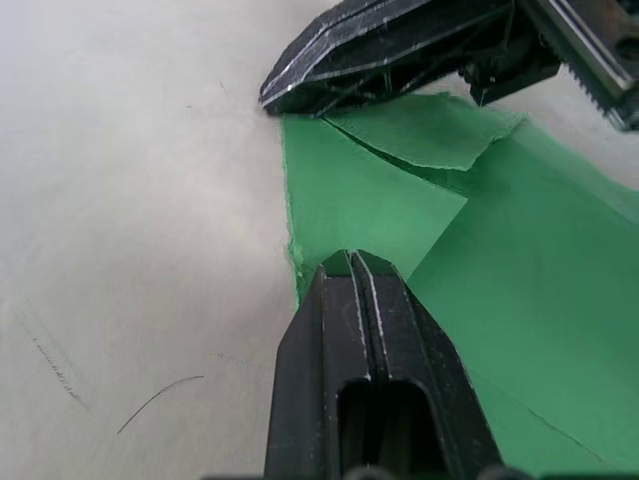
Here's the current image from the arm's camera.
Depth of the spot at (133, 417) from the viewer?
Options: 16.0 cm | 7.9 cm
7.9 cm
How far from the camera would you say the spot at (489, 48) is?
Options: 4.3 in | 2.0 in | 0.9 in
4.3 in
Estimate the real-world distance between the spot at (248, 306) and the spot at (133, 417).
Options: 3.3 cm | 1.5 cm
3.3 cm
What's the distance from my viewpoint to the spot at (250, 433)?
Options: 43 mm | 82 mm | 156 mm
82 mm
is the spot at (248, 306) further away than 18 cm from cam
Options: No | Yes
No
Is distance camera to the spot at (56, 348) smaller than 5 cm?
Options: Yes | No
No
